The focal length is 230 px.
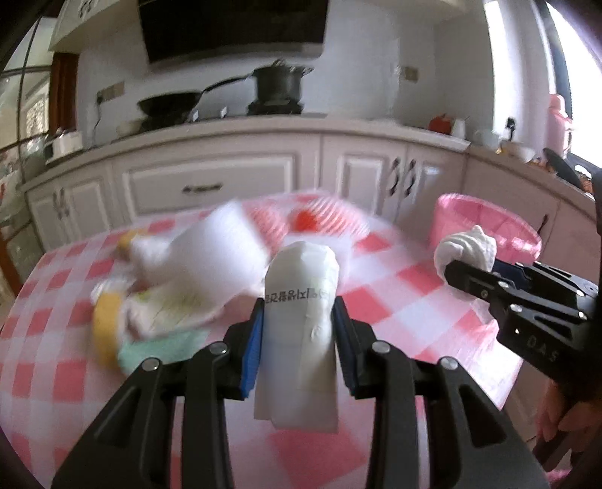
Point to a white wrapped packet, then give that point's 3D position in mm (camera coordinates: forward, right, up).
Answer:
[298, 331], at (95, -1, -36)

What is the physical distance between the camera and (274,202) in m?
0.531

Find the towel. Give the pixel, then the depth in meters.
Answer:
(464, 248), 0.130 meters

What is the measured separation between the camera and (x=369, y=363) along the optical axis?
0.070 metres

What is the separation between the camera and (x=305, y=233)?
11.18 inches

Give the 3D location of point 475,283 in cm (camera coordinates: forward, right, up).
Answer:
(11.6, 11.1, -2.3)

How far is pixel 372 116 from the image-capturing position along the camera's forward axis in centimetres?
110.6

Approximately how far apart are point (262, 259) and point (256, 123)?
528mm

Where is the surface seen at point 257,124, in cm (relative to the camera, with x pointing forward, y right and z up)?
(58.2, -12.0, 34.7)

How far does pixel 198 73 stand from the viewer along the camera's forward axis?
0.884m

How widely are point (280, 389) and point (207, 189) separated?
27.75 inches

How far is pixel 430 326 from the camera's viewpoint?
0.713 ft

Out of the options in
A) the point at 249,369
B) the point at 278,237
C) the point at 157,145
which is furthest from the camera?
the point at 157,145

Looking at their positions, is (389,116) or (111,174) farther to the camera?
(389,116)

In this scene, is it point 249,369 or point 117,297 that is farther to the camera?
point 117,297

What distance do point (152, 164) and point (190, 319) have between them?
0.663 m

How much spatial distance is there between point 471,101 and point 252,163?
1125mm

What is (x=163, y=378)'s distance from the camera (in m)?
0.059

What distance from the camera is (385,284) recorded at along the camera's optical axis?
0.925 ft
